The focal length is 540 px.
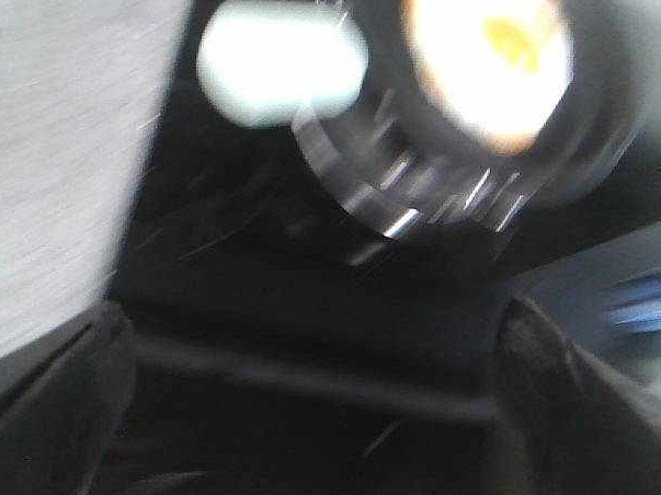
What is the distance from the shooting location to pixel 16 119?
0.24m

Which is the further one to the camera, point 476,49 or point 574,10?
point 574,10

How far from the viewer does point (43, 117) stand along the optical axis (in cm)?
24.7

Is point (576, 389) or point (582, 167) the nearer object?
point (576, 389)

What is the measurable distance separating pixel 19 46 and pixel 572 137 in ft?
0.91

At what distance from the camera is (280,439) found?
252 mm

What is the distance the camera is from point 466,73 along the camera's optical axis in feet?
0.84

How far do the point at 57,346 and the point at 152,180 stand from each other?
19.2cm

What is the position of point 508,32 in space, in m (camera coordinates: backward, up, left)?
(-0.273, 0.110, -0.091)

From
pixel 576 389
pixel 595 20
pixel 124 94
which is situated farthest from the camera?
pixel 595 20

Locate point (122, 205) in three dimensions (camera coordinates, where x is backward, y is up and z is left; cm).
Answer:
(-25.0, 2.0, 9.6)

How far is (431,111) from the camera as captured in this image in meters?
0.25

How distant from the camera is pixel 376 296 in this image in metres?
0.29

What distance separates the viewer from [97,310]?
0.09m

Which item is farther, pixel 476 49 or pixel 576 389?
pixel 476 49

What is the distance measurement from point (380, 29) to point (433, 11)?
30 millimetres

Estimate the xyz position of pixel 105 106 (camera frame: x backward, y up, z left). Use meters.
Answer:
(-0.259, 0.068, 0.109)

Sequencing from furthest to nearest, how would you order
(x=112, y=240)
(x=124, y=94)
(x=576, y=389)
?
(x=124, y=94) > (x=112, y=240) > (x=576, y=389)

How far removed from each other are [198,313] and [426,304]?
12.6cm

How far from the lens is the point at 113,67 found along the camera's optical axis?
10.46 inches

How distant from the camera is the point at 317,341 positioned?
0.27 m
